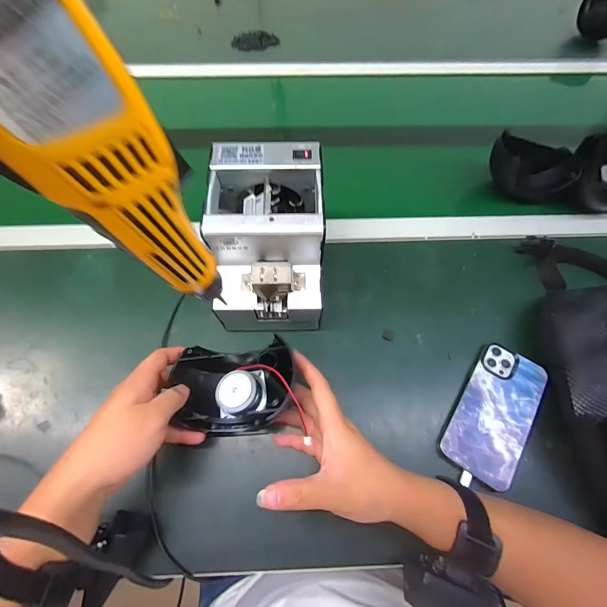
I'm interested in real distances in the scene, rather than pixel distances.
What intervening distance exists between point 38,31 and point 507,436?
0.459m

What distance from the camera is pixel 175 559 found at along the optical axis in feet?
1.032

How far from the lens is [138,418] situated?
268mm

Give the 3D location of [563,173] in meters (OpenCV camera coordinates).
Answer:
(0.398, -0.199, 0.481)

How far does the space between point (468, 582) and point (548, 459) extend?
0.172 metres

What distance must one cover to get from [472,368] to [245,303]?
0.291 metres

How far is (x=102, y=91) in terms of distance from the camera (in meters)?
0.083

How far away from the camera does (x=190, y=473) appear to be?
1.152 ft

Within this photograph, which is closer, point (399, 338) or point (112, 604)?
point (399, 338)

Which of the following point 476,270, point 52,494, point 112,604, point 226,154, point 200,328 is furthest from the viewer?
point 112,604

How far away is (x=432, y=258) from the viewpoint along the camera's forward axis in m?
0.477

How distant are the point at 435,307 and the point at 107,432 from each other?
0.408 meters

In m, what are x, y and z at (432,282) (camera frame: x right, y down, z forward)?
(0.189, -0.031, 0.462)

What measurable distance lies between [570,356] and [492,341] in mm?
78

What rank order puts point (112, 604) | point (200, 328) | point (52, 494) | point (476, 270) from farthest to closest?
1. point (112, 604)
2. point (476, 270)
3. point (200, 328)
4. point (52, 494)

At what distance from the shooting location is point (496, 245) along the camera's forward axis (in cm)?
48.1

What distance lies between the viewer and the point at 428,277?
0.465 m

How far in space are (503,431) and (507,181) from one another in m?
0.375

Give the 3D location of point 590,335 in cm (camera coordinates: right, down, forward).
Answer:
(32.3, 3.6, 35.4)

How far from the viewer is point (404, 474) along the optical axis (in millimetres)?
288

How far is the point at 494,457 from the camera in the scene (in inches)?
13.69

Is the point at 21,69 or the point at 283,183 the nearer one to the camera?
the point at 21,69

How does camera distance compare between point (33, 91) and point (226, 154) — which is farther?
point (226, 154)
